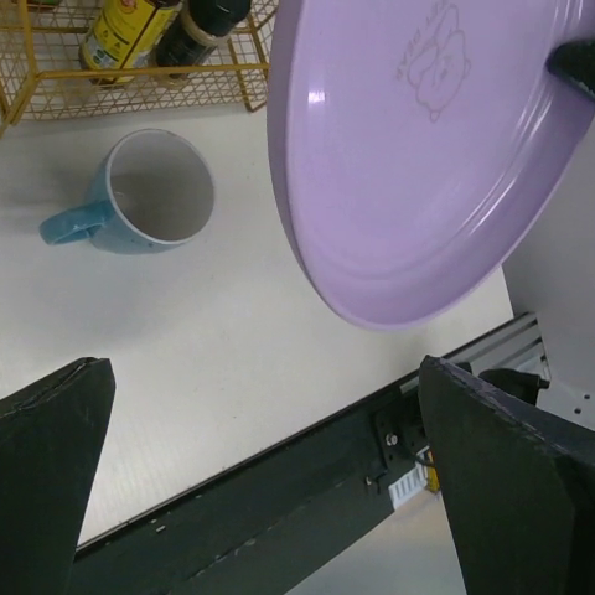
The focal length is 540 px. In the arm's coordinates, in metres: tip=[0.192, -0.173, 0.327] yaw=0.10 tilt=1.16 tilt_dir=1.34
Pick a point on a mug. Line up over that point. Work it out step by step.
Mug: pixel (146, 211)
Going straight down, the gripper lands at: (14, 386)
Offset right in the picture ≈ 0.076 m
Offset up in the picture ≈ 0.138 m
Picture right, in the arm's axes = (cos(yaw), sin(yaw)) = (cos(0.10), sin(0.10)) = (0.995, 0.100)
Picture up, in the arm's axes = (-sin(yaw), cos(yaw)) = (-0.100, 0.995)
Move = offset right × picture right + offset up × picture up = 0.076 × (0.995, 0.100) + 0.138 × (-0.100, 0.995) = (0.062, 0.145) m
New position = tip + move = (0.192, -0.173) + (0.062, 0.145) = (0.254, -0.028) m
Distance to move = √(0.062² + 0.145²) = 0.158 m
Already lined up (within 0.02 m)? 0.158 ≥ 0.02, so no
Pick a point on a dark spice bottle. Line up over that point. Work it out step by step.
Dark spice bottle: pixel (197, 44)
Going straight down, the gripper lands at: (14, 386)
Offset right in the picture ≈ 0.081 m
Offset up in the picture ≈ 0.250 m
Picture right, in the arm's axes = (cos(yaw), sin(yaw)) = (cos(0.10), sin(0.10)) = (0.995, 0.100)
Picture up, in the arm's axes = (-sin(yaw), cos(yaw)) = (-0.100, 0.995)
Move = offset right × picture right + offset up × picture up = 0.081 × (0.995, 0.100) + 0.250 × (-0.100, 0.995) = (0.056, 0.257) m
New position = tip + move = (0.192, -0.173) + (0.056, 0.257) = (0.248, 0.084) m
Distance to move = √(0.056² + 0.257²) = 0.263 m
Already lined up (within 0.02 m)? 0.263 ≥ 0.02, so no
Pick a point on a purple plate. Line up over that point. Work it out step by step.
Purple plate: pixel (427, 127)
Going straight down, the gripper lands at: (14, 386)
Offset right in the picture ≈ 0.078 m
Offset up in the picture ≈ 0.098 m
Picture right, in the arm's axes = (cos(yaw), sin(yaw)) = (cos(0.10), sin(0.10)) = (0.995, 0.100)
Picture up, in the arm's axes = (-sin(yaw), cos(yaw)) = (-0.100, 0.995)
Move = offset right × picture right + offset up × picture up = 0.078 × (0.995, 0.100) + 0.098 × (-0.100, 0.995) = (0.068, 0.105) m
New position = tip + move = (0.192, -0.173) + (0.068, 0.105) = (0.260, -0.068) m
Distance to move = √(0.068² + 0.105²) = 0.125 m
Already lined up (within 0.02 m)? 0.125 ≥ 0.02, so no
